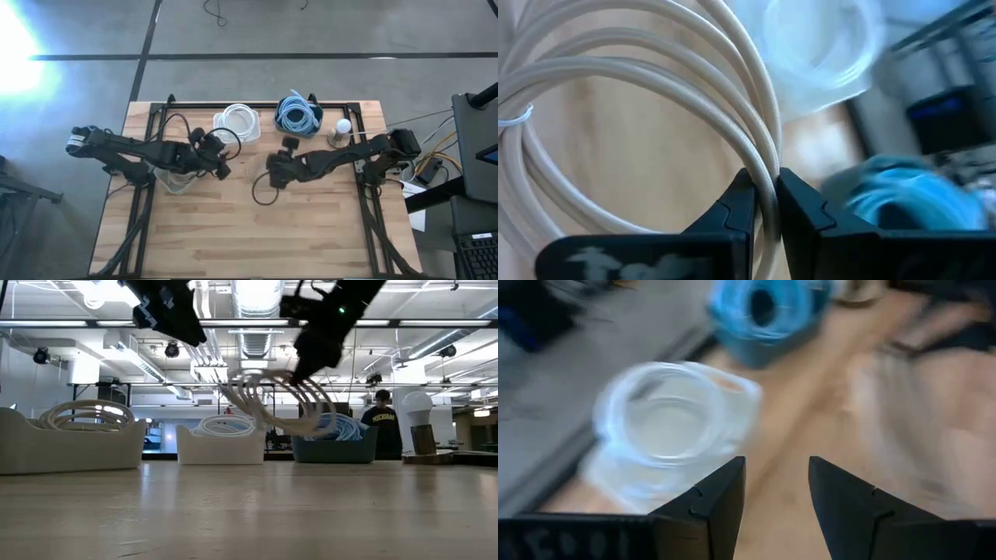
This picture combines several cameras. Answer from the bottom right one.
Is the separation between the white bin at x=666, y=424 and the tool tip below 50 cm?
yes
